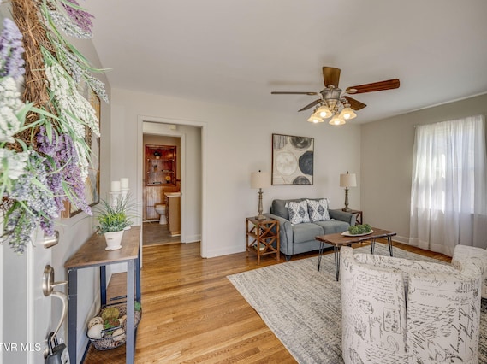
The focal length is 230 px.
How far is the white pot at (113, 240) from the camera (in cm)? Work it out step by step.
Opposite edges: (113, 231), (113, 250)
Physical size ≈ 14.3 cm
Apparent size = 250 - 231 = 19 px
Depth = focal length × physical size / apparent size = 230 × 14.3 / 19 = 173.1 cm
